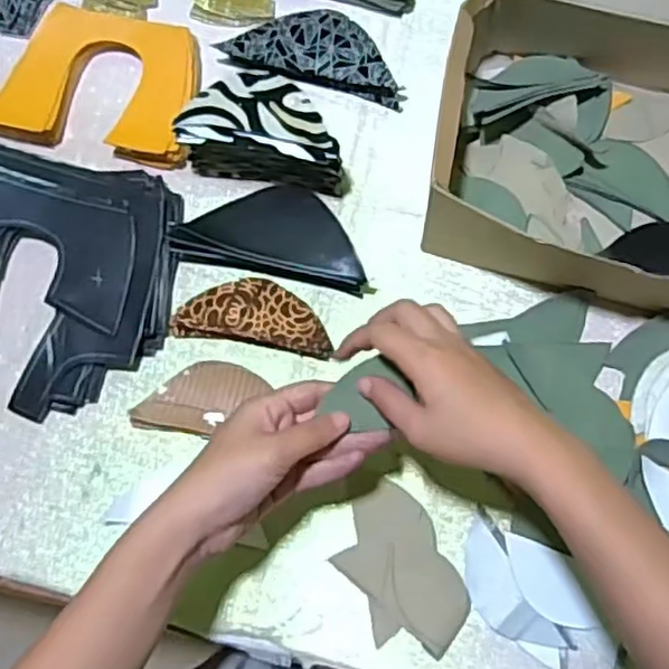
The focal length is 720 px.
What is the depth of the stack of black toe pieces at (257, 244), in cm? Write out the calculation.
Edges: (170, 236), (366, 275)
Actual size ~ 15.8 cm
Size in the image = sqrt((366 - 170)**2 + (275 - 236)**2) = 200 px
Depth = focal length * actual size / size in the image = 720 * 15.8 / 200 = 56.9 cm
